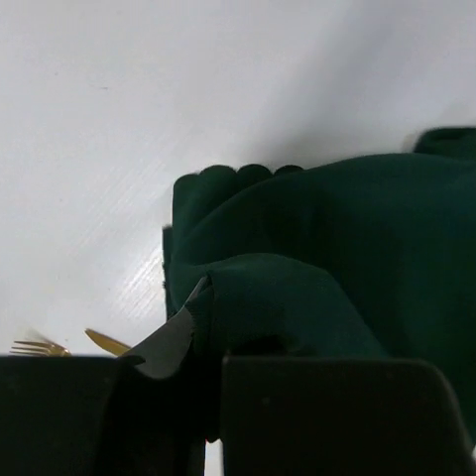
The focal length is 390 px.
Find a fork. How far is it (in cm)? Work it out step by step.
Position in the image: (22, 347)
Edge pixels: (12, 347), (68, 350)
Size in the image = √((68 − 12)² + (350 − 347)²) = 56 px
Actual size ≈ 5.8 cm
Depth = focal length × actual size / size in the image = 390 × 5.8 / 56 = 40.4 cm
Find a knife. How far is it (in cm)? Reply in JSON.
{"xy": [105, 342], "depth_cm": 39.0}
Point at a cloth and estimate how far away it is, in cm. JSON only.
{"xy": [416, 255], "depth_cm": 31.4}
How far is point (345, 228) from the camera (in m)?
0.307
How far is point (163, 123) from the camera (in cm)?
35.3
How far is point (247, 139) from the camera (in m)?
0.352
